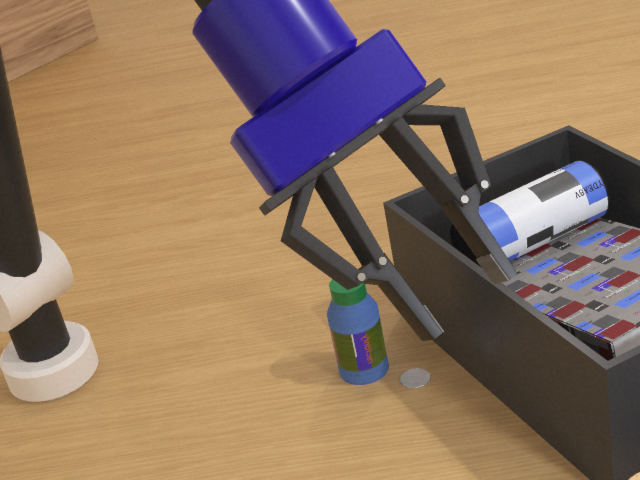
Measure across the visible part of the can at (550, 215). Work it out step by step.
Actual size ≈ 5.3 cm
Edge pixels: (533, 181), (560, 236)
Size in pixels = √((560 - 533)² + (236 - 181)²) = 61 px
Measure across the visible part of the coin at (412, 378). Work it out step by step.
Actual size ≈ 2.6 cm
Edge pixels: (400, 378), (430, 378)
Size in pixels = 430 - 400 = 30 px
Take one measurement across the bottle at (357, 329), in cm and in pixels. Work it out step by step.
Actual size ≈ 4.3 cm
Edge pixels: (331, 335), (381, 325)
Size in pixels = √((381 - 331)² + (335 - 325)²) = 51 px
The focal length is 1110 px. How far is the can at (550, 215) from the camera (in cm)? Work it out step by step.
Distance = focal length × actual size / size in pixels = 1110 × 5.3 / 61 = 96.4 cm
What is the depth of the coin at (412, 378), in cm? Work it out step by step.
Distance = focal length × actual size / size in pixels = 1110 × 2.6 / 30 = 96.2 cm
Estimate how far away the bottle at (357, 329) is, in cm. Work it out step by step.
Distance = focal length × actual size / size in pixels = 1110 × 4.3 / 51 = 93.6 cm
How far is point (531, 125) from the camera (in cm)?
131.0
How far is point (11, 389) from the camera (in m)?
1.024
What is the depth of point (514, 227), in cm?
92.5
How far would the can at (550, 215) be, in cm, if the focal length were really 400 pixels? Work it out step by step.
Distance = focal length × actual size / size in pixels = 400 × 5.3 / 61 = 34.8 cm
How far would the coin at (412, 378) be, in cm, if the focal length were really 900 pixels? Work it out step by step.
Distance = focal length × actual size / size in pixels = 900 × 2.6 / 30 = 78.0 cm
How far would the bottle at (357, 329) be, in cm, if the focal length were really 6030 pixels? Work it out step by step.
Distance = focal length × actual size / size in pixels = 6030 × 4.3 / 51 = 508.4 cm
